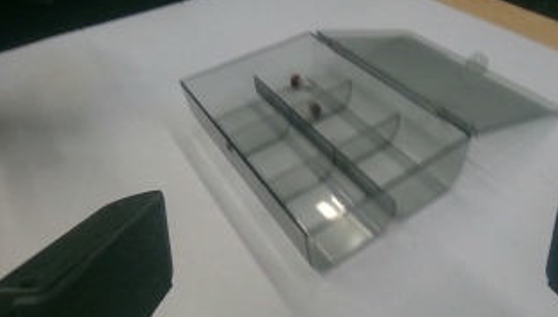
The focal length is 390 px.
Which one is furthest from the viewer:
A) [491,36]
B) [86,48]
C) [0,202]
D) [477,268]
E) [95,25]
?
[95,25]

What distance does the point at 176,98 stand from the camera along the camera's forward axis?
38.2cm

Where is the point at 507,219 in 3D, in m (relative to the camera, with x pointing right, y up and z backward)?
(0.146, -0.039, -0.233)

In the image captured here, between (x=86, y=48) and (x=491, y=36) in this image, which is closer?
(x=491, y=36)

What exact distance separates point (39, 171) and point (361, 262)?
0.264 m

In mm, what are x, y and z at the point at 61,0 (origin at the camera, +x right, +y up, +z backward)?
(-283, 205, -544)

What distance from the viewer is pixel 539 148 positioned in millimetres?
274

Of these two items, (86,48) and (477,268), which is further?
(86,48)

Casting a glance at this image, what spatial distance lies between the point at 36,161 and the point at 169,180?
0.405ft

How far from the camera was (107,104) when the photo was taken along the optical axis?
0.388 meters

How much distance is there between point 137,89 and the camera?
1.321 feet

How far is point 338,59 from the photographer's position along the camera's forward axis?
0.327m

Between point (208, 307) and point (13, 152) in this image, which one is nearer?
point (208, 307)

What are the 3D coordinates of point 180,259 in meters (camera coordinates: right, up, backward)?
(-0.061, -0.063, -0.245)

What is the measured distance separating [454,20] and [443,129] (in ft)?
0.807

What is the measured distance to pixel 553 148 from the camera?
272 millimetres

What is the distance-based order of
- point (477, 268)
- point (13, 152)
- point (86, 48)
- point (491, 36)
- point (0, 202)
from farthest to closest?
1. point (86, 48)
2. point (491, 36)
3. point (13, 152)
4. point (0, 202)
5. point (477, 268)

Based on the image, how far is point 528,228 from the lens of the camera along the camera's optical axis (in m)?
0.226

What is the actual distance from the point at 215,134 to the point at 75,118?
16.7 centimetres

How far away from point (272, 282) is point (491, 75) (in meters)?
0.278

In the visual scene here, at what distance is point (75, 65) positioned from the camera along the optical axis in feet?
1.484

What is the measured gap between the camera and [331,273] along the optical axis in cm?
22.3

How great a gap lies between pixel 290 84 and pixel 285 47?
0.125 feet
